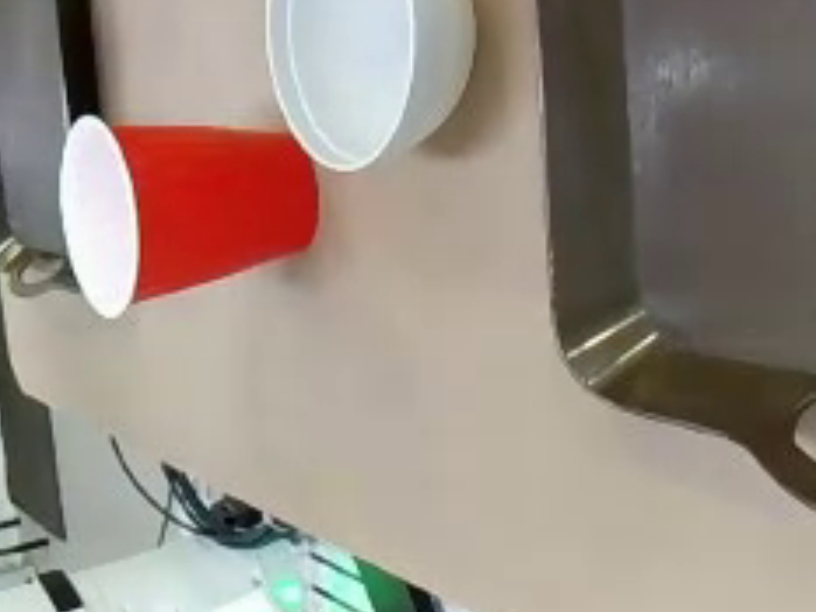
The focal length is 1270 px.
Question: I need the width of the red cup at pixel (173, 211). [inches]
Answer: Approximately 3.0 inches

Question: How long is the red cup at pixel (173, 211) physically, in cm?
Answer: Approximately 13.0 centimeters

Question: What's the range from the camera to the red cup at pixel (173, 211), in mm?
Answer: Approximately 570 millimeters

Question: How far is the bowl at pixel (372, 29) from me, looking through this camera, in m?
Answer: Approximately 0.538 meters

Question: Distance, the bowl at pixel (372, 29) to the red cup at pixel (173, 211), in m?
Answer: Approximately 0.122 meters

